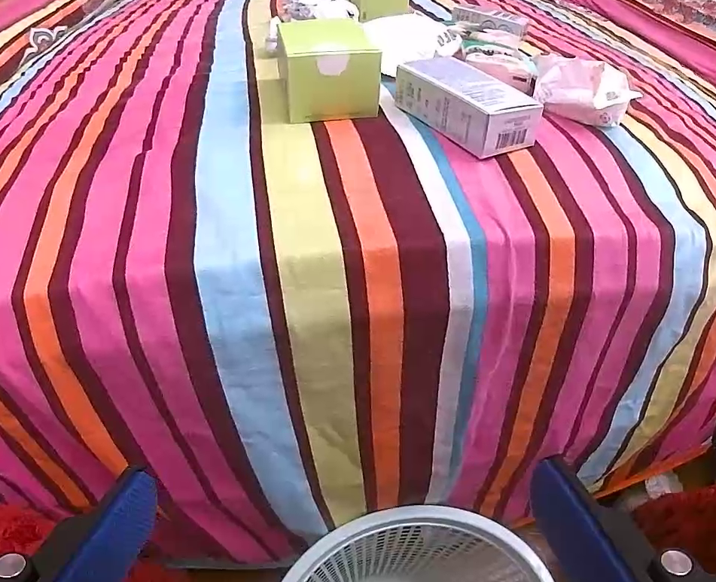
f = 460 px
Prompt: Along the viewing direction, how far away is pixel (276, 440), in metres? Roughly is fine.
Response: 0.25 m

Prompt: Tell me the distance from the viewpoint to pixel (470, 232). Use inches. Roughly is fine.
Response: 9 in

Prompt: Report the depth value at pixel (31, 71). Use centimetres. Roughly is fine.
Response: 45 cm

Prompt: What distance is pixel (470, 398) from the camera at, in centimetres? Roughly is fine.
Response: 26 cm

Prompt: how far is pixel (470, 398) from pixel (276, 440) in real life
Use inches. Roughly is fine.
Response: 5 in

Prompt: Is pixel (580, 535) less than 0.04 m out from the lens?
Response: Nope

